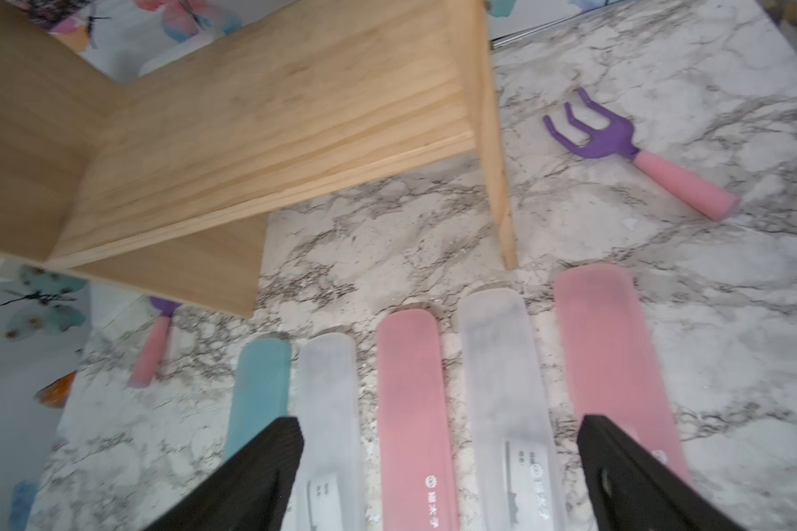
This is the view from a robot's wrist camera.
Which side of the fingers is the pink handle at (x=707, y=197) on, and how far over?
273 mm right
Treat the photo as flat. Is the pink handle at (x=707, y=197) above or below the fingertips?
Above
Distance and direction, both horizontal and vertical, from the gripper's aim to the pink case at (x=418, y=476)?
15 mm left and 230 mm down
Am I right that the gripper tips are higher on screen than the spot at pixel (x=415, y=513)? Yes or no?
Yes
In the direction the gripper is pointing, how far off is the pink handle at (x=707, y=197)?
235 mm
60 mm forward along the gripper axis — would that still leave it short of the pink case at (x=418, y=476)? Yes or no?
Yes
